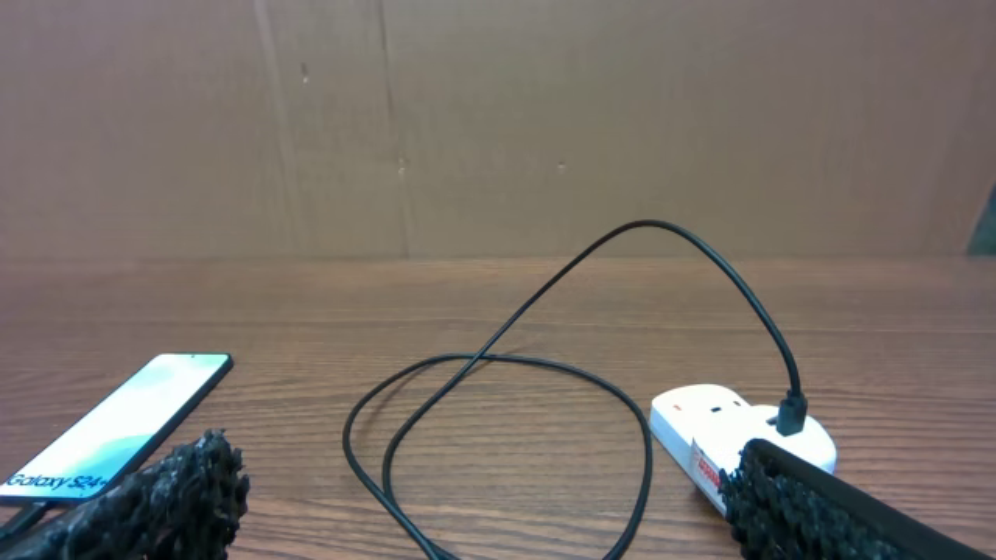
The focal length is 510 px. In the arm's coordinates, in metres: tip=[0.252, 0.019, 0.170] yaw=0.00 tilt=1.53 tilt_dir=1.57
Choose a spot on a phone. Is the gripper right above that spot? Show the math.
Phone: at (115, 436)
Where the gripper would land: below the picture
Offset right in the picture ≈ -0.281 m
Offset up in the picture ≈ 0.201 m
Picture right, in the arm's axes = (cos(yaw), sin(yaw)) = (cos(0.00), sin(0.00)) = (1.000, 0.000)
Picture up, in the arm's axes = (-sin(yaw), cos(yaw)) = (0.000, 1.000)
Move = offset right × picture right + offset up × picture up = -0.281 × (1.000, 0.000) + 0.201 × (0.000, 1.000) = (-0.281, 0.201) m
Target = tip + move = (0.252, 0.019) + (-0.281, 0.201) = (-0.029, 0.220) m
Length of the move = √((-0.281)² + 0.201²) = 0.345 m
Lined up (within 0.02 m)? 0.345 ≥ 0.02, so no
